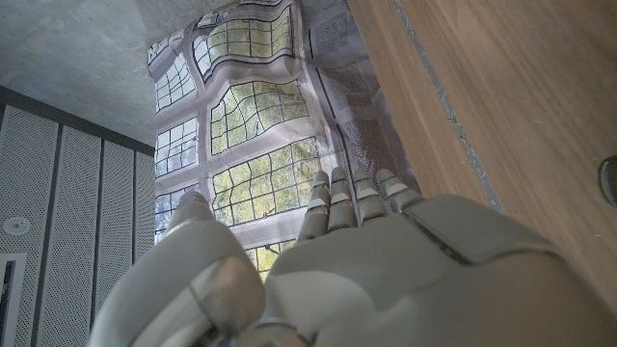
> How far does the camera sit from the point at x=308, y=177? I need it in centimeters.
53.7cm.
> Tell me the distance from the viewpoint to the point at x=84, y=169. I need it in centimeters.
123.1cm.
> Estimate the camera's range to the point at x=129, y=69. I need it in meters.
1.073m.
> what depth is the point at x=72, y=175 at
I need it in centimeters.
117.3cm.
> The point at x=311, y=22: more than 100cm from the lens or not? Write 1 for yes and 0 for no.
0
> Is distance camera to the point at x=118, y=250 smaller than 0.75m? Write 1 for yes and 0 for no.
0
